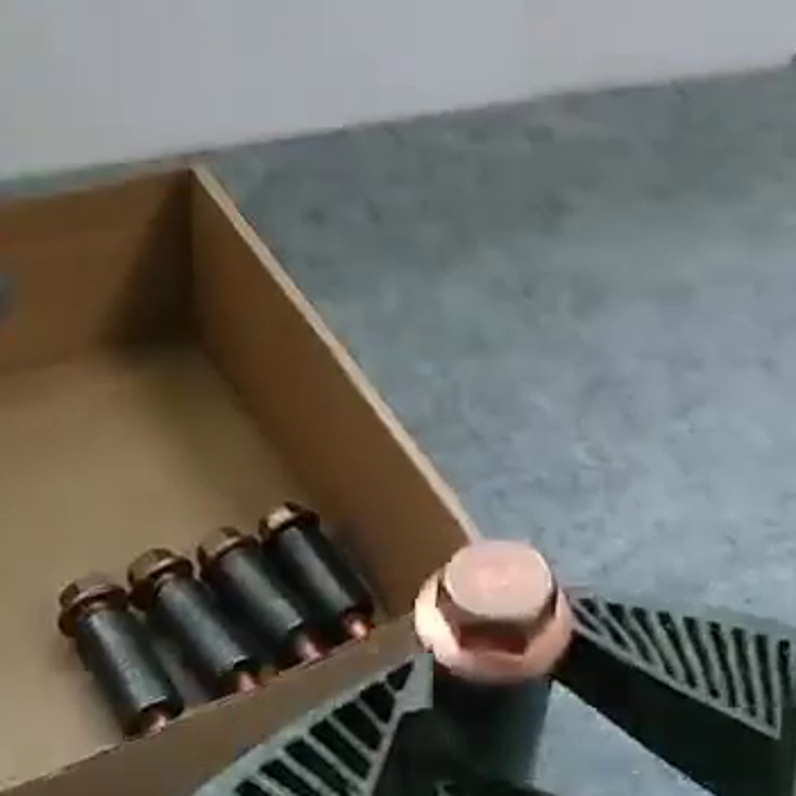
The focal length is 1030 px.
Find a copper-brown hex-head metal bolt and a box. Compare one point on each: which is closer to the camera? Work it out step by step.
Copper-brown hex-head metal bolt: at (490, 615), depth ≈ 11.9 cm
Box: at (107, 384), depth ≈ 34.6 cm
Comparison: 11.9 < 34.6
Closer: copper-brown hex-head metal bolt
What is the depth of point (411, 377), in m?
0.382
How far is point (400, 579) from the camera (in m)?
0.285
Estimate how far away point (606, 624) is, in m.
0.142
